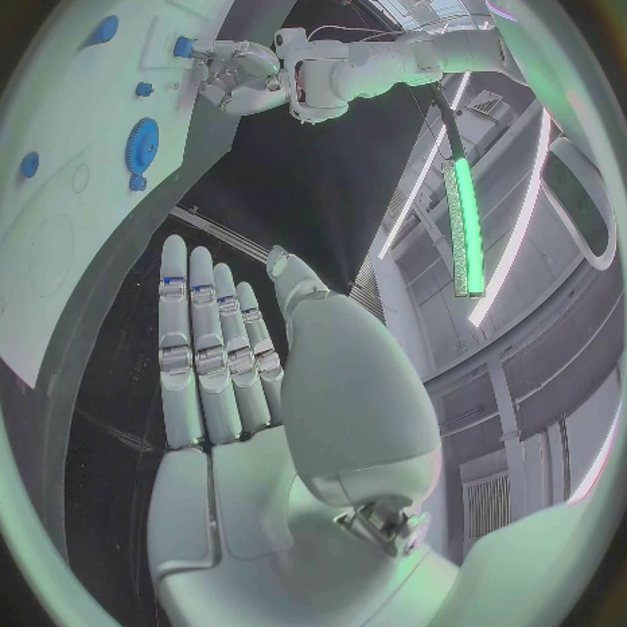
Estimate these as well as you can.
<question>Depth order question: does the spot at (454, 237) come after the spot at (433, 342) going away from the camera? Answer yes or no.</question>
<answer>No</answer>
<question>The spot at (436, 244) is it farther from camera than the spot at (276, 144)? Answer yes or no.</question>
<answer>Yes</answer>
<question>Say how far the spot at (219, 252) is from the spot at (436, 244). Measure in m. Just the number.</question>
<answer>2.55</answer>
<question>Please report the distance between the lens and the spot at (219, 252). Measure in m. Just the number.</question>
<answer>0.87</answer>
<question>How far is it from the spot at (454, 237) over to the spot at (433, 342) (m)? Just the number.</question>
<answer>2.23</answer>
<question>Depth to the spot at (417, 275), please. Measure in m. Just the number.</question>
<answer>2.53</answer>
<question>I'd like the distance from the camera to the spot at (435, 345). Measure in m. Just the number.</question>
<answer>2.23</answer>
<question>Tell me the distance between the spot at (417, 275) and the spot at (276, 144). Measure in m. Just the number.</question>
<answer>2.49</answer>
